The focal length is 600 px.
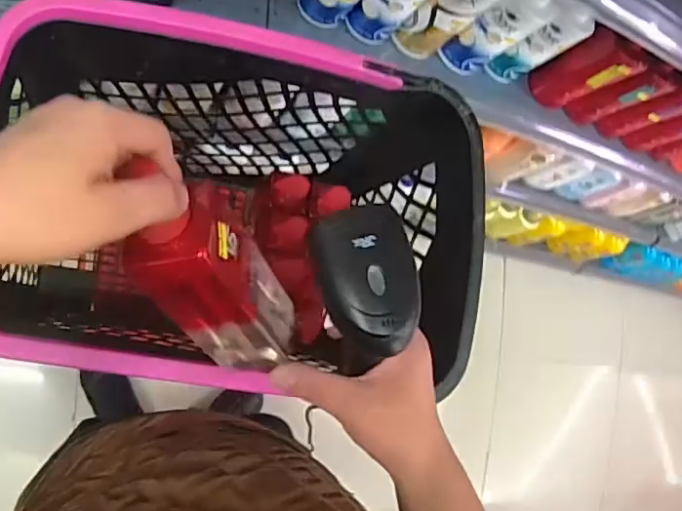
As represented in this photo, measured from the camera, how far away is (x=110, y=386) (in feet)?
4.15

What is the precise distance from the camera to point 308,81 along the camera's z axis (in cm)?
69.6

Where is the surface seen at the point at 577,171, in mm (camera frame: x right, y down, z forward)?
(506, -180, 1187)

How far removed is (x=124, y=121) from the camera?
11.52 inches

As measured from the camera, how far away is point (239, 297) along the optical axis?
1.271 ft

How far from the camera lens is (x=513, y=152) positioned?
3.704 feet

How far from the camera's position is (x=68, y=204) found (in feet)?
0.86

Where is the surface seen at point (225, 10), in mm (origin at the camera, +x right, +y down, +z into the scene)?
(-130, -311, 704)

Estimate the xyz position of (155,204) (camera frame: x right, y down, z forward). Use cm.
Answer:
(-9.2, -2.7, 29.1)

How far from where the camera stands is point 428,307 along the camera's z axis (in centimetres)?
72.2

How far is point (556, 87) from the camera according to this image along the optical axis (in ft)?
2.82

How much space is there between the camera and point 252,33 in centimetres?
60.8
